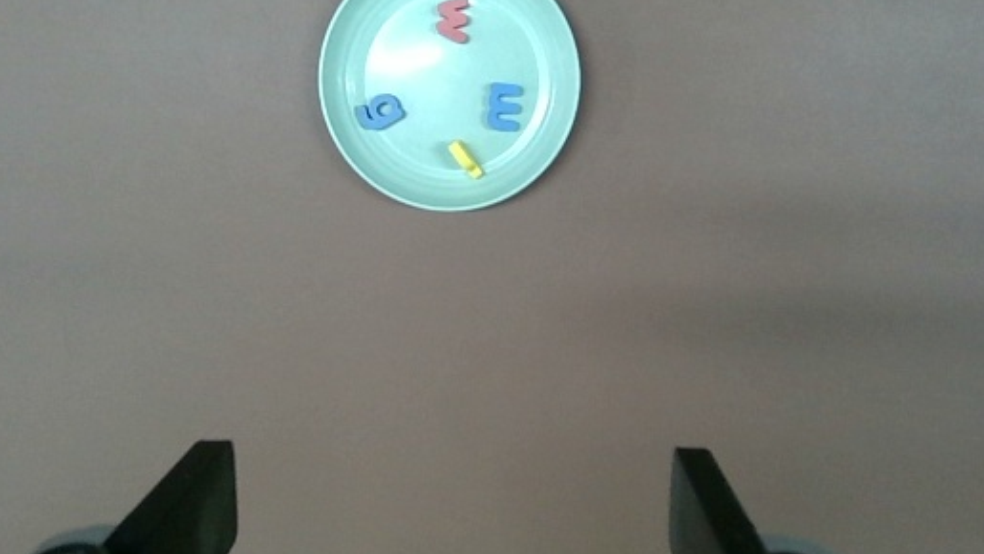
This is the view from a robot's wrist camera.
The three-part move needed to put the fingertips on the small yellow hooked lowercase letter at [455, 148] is 2.7 centimeters to the left, 6.8 centimeters up and 42.4 centimeters forward.
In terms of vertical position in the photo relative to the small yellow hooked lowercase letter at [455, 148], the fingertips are further down.
